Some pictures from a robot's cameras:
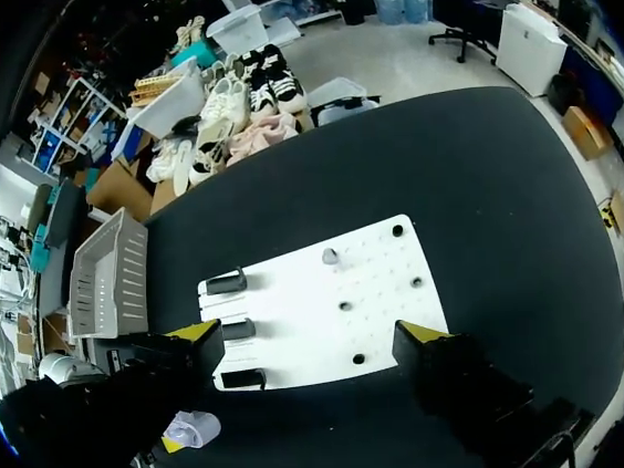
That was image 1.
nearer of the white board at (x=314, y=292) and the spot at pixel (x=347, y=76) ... the white board at (x=314, y=292)
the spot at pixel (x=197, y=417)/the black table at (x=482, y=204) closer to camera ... the spot at pixel (x=197, y=417)
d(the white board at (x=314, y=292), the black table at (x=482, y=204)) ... 23.8 cm
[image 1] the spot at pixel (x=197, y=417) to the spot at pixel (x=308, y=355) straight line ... 14.3 cm
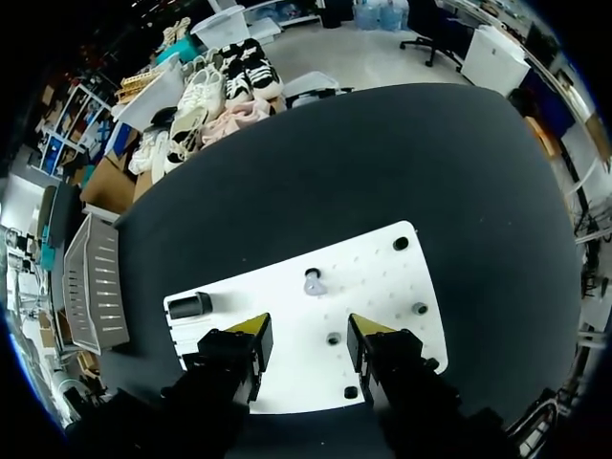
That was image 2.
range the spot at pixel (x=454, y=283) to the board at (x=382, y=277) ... 7.9 cm
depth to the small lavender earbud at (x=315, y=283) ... 14.2 cm
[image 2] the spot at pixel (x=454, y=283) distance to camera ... 15.8 cm
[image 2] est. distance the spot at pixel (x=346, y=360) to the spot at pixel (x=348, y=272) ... 8.3 cm
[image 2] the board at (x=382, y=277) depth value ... 16.5 cm
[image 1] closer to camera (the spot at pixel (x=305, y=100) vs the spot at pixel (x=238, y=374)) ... the spot at pixel (x=238, y=374)
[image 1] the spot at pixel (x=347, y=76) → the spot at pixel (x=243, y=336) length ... 185.0 cm
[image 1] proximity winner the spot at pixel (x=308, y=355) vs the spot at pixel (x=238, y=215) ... the spot at pixel (x=308, y=355)
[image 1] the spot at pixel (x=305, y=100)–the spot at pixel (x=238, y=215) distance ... 58.9 cm
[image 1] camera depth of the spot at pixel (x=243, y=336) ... 24.8 cm
